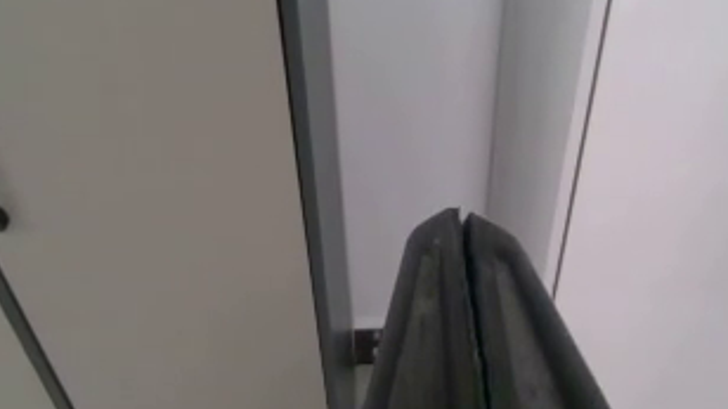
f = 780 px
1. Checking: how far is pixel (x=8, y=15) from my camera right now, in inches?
About 18.9 in from the camera.
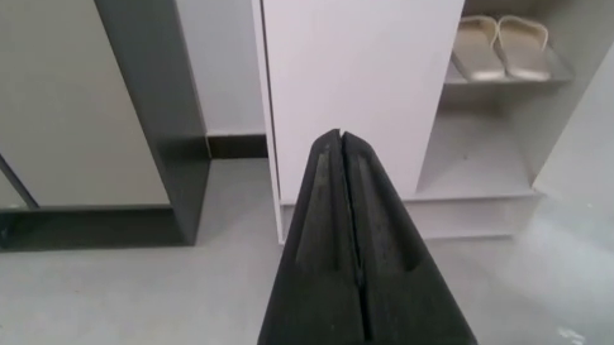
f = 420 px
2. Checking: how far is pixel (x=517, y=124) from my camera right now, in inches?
About 33.8 in from the camera.
